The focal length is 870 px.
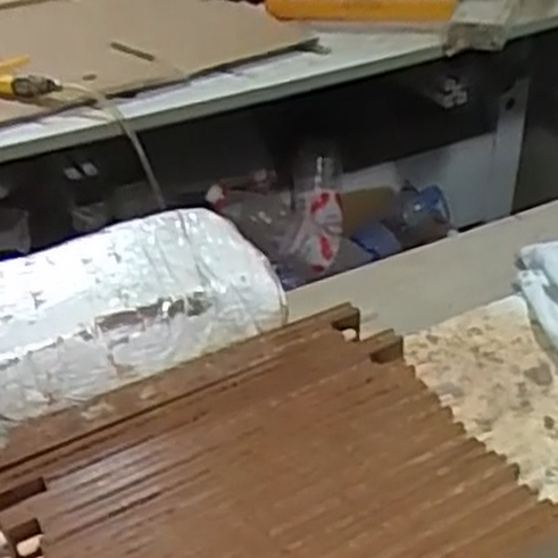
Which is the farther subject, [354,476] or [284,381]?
[284,381]

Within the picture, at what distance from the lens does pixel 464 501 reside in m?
0.462

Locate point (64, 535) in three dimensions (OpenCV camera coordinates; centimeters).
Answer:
(-11.8, 14.1, 46.2)

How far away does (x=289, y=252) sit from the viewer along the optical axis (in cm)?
160.5

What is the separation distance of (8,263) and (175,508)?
0.769ft

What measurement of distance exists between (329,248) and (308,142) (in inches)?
7.27

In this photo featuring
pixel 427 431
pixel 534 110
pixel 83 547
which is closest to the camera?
pixel 83 547

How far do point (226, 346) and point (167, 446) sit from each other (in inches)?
4.10

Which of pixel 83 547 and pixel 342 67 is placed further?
pixel 342 67

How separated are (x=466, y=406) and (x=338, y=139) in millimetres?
1038

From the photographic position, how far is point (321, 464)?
49.5 centimetres

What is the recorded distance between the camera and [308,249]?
5.245 ft

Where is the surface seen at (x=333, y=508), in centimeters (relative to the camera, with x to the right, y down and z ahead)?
(3.0, 12.6, 46.5)

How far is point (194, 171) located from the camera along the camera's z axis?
147.9 cm

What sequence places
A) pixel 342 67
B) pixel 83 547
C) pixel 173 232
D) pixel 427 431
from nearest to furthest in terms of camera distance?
pixel 83 547
pixel 427 431
pixel 173 232
pixel 342 67

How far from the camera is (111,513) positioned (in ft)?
1.543

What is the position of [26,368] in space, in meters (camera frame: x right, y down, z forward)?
(-0.159, 0.057, 0.544)

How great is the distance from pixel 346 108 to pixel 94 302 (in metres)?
0.952

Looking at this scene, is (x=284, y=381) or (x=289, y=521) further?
(x=284, y=381)

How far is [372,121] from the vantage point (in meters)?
1.531

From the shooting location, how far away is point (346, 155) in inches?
66.66

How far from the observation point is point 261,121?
135.5cm

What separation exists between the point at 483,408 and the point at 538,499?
0.150 metres
